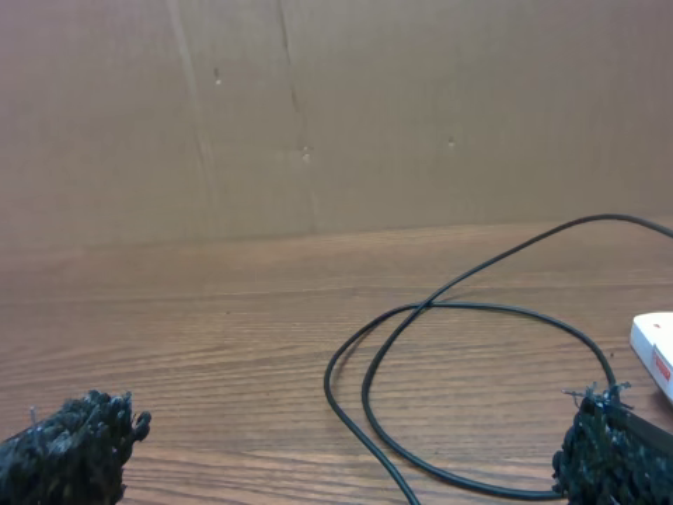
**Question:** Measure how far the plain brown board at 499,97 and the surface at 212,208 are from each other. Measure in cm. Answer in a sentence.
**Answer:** The plain brown board at 499,97 and the surface at 212,208 sit about 42.3cm from each other.

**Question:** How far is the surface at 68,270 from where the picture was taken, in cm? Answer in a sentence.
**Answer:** Relative to the camera, the surface at 68,270 sits at a depth of 68.5cm.

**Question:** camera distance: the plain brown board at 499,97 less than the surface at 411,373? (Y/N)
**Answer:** N

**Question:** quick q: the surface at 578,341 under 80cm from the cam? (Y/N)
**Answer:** Y

